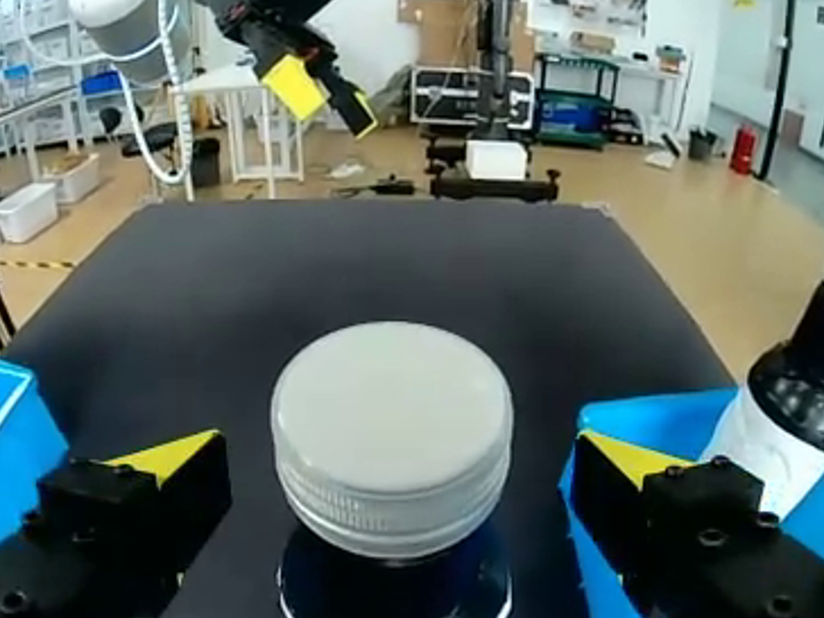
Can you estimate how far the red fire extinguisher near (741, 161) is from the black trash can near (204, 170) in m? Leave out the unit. 4.270
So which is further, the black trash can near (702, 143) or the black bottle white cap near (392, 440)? black trash can
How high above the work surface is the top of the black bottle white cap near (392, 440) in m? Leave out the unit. 0.199
